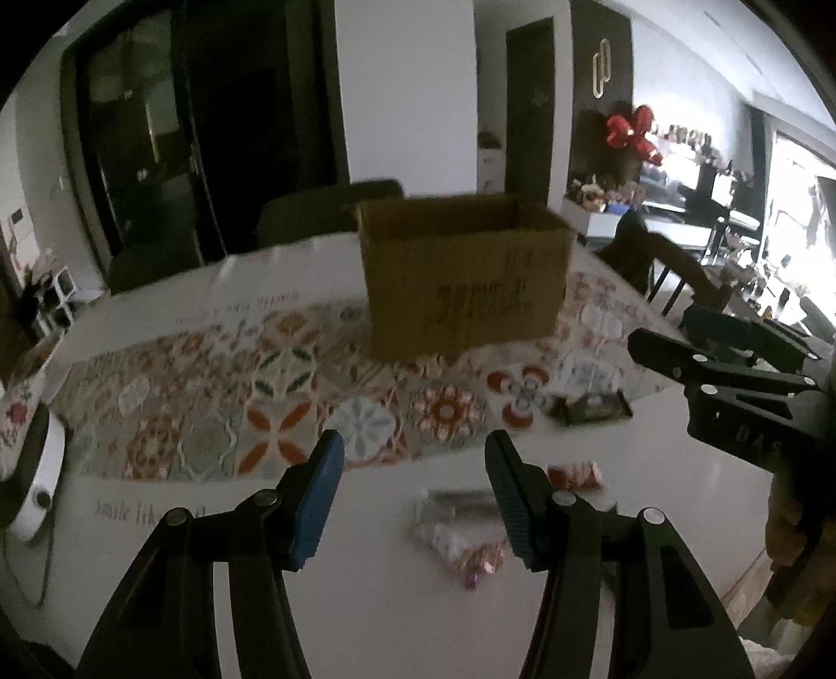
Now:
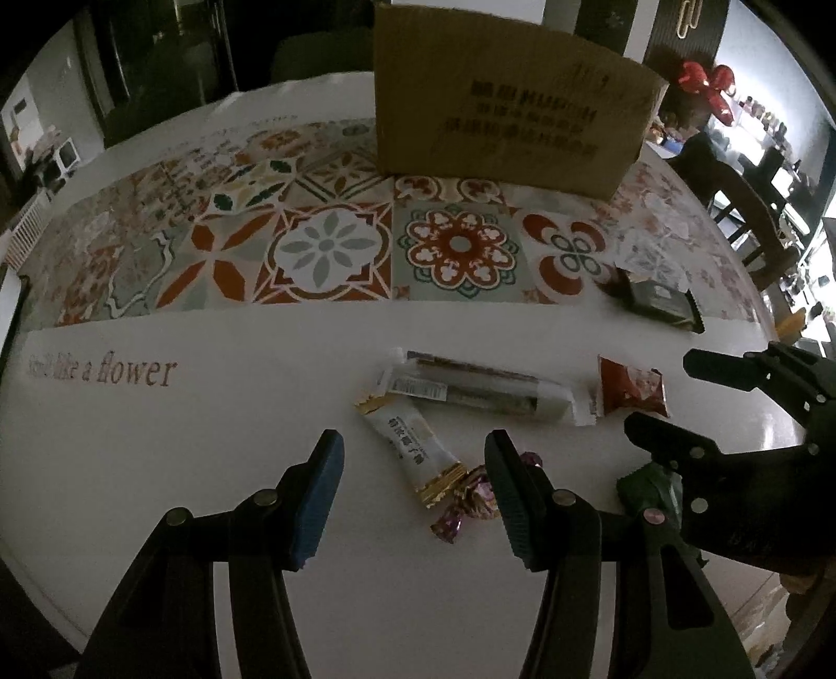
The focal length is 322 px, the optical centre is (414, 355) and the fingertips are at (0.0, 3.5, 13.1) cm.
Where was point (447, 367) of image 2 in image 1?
[454, 497]
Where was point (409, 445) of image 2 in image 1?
[440, 542]
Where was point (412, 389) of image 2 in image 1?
[436, 513]
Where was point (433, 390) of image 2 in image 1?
[448, 511]
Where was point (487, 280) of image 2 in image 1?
[468, 433]
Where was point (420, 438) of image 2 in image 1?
[446, 536]
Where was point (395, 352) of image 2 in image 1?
[420, 493]
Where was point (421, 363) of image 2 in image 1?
[437, 497]
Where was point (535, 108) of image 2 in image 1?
[482, 294]
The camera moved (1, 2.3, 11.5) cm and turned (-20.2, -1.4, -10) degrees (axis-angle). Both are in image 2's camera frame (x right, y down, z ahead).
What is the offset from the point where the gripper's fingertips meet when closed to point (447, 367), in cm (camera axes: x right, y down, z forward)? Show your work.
Match in image 1: (454, 497)
Lens distortion: too large to triangulate
Depth by eye ~ 15.1 cm
Right of the camera = (x - centre x) * depth / focal length = (447 - 414) * 15.1 / 322 = 1.5 cm
Down from the camera = (y - centre y) * depth / focal length = (367 - 355) * 15.1 / 322 = 0.6 cm
Offset = (right, down, depth) - fingertips = (1.5, 0.6, 15.1) - (0.0, 3.5, 13.1) = (1.5, -2.9, 2.0) cm
Between the fingers? no
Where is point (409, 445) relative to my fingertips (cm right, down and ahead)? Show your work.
Match in image 1: (440, 542)
Lens distortion: too large to triangulate
Depth by eye ~ 13.8 cm
Right of the camera = (x - centre x) * depth / focal length = (409 - 414) * 13.8 / 322 = -0.2 cm
Down from the camera = (y - centre y) * depth / focal length = (445 - 355) * 13.8 / 322 = 3.9 cm
Offset = (right, down, depth) - fingertips = (-0.2, 3.9, 13.8) - (0.0, 3.5, 13.1) = (-0.2, 0.4, 0.7) cm
Between the fingers? maybe
